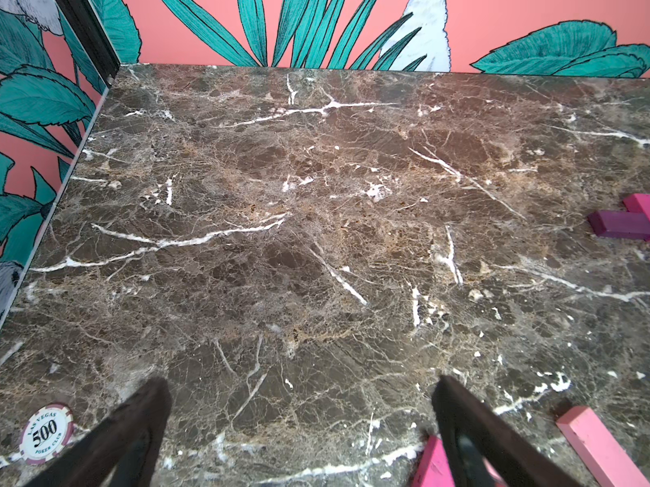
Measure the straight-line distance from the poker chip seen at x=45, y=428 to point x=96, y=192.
237 mm
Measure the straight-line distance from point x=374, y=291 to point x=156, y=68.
485 mm
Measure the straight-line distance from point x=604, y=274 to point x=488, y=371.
195 mm
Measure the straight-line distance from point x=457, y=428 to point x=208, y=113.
445 mm
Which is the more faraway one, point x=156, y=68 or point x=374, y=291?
point x=156, y=68
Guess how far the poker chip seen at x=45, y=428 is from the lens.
216 mm
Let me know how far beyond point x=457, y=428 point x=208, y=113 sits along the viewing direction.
307 mm
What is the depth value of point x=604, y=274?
352 mm
